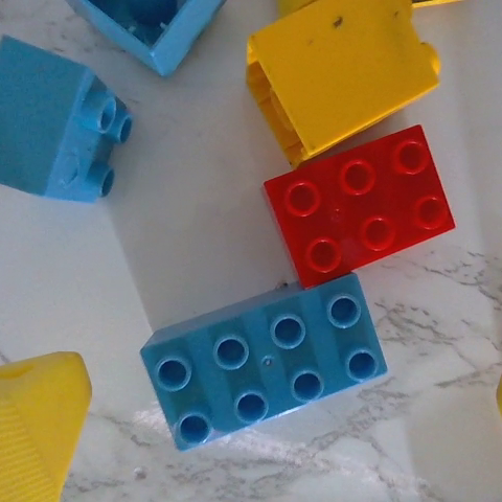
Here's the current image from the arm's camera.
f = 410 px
Input: Poking the yellow block at [338, 65] so it drifts away from the blue brick at [245, 363]: left or right side, as the camera sees it?
Output: left
Input: Copying the photo's arrangement of the blue brick at [245, 363] and the red lego at [357, 206] onto a shelf, which side would the red lego at [357, 206] occupy, right or left?
Output: right
